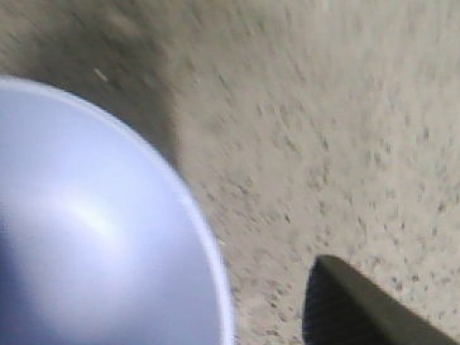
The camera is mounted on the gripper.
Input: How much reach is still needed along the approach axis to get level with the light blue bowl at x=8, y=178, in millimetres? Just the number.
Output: 126
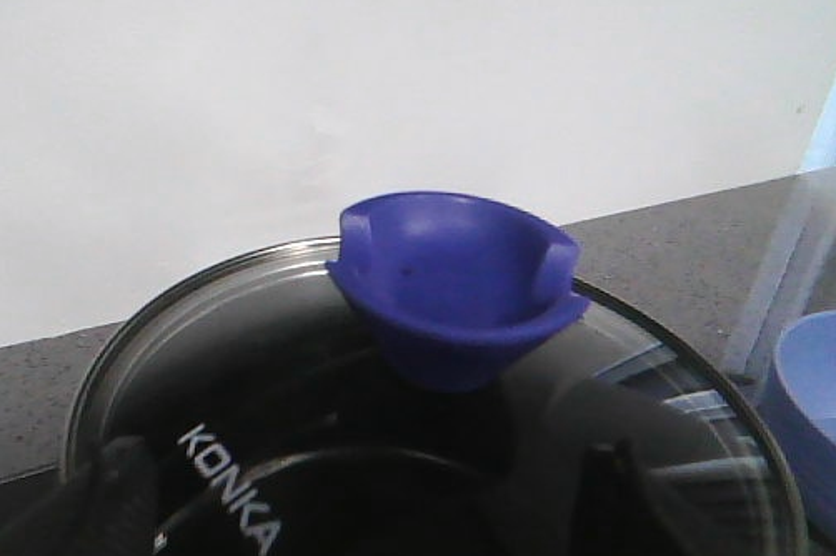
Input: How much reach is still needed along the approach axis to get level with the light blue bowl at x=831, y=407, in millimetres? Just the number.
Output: 261
